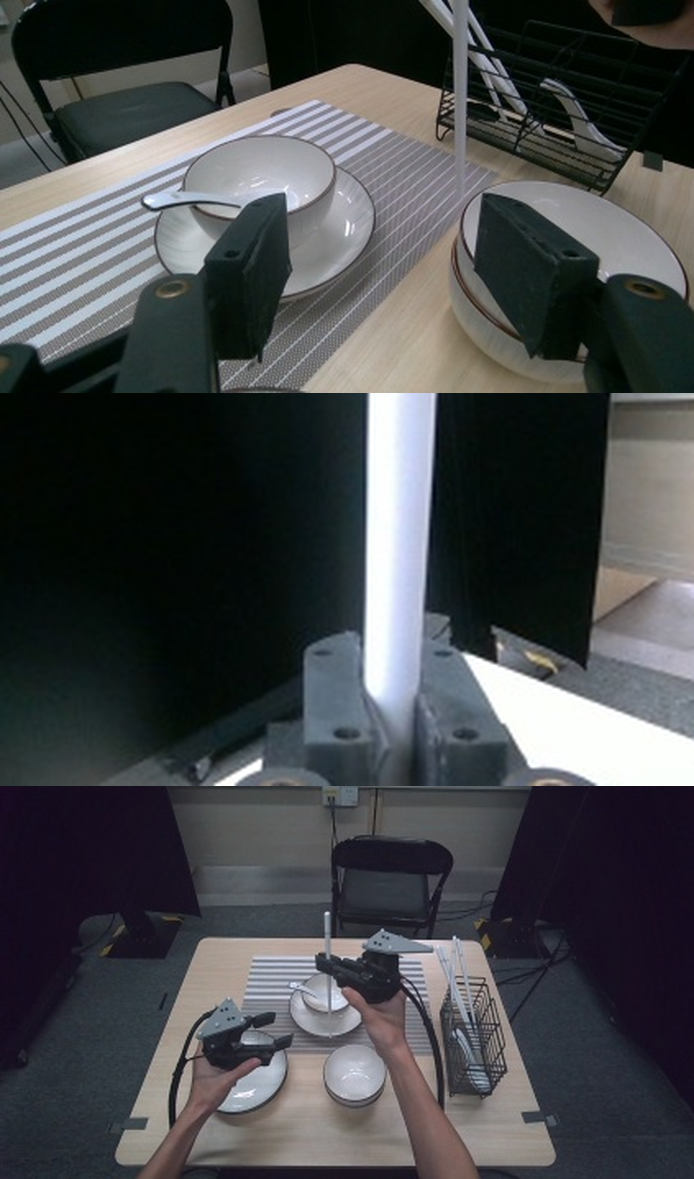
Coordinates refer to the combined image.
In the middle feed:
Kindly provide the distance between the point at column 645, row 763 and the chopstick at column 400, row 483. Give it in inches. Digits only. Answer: 18.3
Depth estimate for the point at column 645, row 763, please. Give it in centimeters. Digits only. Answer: 47.0
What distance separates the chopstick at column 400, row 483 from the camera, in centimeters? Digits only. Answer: 8.0
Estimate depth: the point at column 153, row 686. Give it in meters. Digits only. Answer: 1.385
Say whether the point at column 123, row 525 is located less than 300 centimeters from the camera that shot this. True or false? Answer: True.
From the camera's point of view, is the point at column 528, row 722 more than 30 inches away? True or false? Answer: False.
